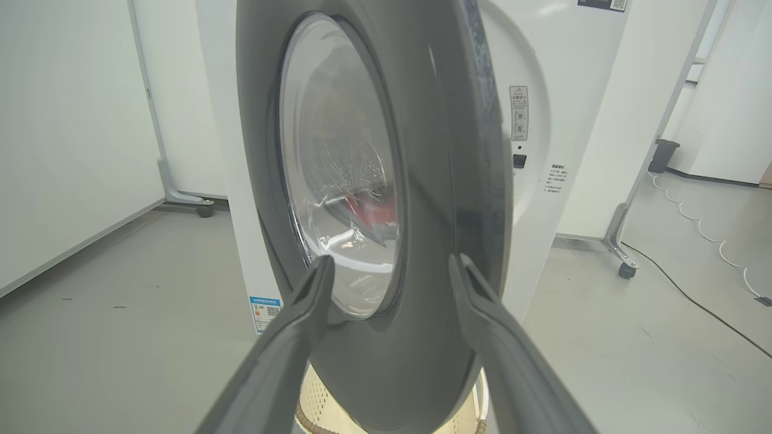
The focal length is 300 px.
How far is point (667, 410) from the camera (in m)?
0.657
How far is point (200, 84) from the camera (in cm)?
85.8
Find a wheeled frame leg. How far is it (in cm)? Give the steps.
Location: (628, 267)
Opposite edges: (613, 215), (625, 278)
Size in pixels = √((625 - 613)² + (278 - 215)²) = 64 px
Actual size ≈ 24.1 cm
Distance from the camera = focal length × actual size / size in pixels = 300 × 24.1 / 64 = 113.0 cm
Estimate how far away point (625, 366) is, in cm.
75.6
